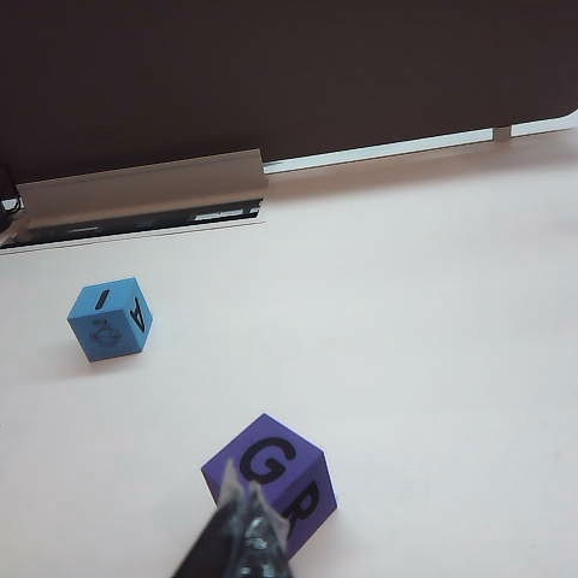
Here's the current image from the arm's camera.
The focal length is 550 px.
(1) If a robot misplaced the blue block at (110,318) onto the purple block at (272,456)'s location, which direction in the image fixes it, left or right?
Solution: left
(2) Suppose someone mistakenly exchanged the positions of the purple block at (272,456) and the blue block at (110,318). Would the blue block at (110,318) end up on the right or left of the purple block at (272,456) from this camera's view?
Solution: right
(3) Adding atmospheric haze in post, where far objects fade toward gray, which of the blue block at (110,318) or the purple block at (272,456) would fade more toward gray?
Solution: the blue block
